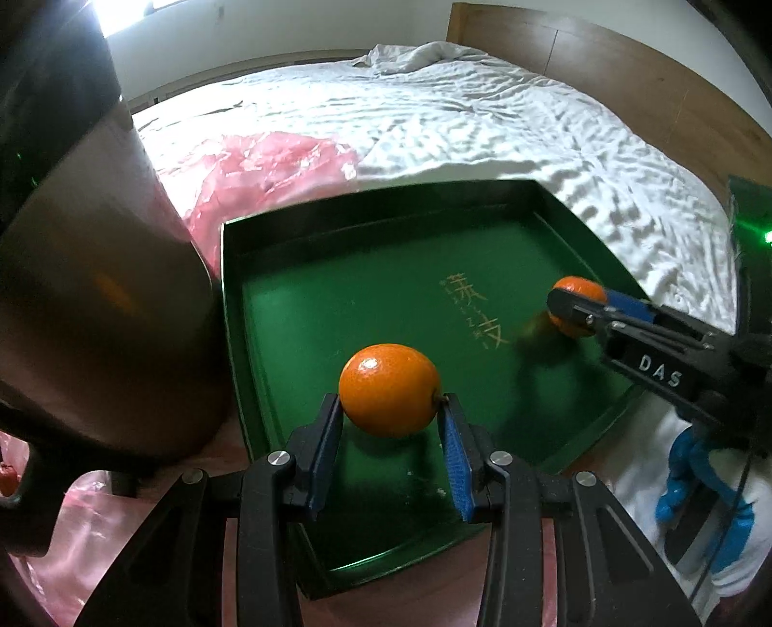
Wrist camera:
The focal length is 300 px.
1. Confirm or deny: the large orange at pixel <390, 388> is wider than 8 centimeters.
no
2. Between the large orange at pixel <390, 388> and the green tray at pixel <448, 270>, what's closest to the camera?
Should be the large orange.
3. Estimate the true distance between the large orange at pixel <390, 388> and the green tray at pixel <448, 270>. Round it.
Looks like 5 inches.
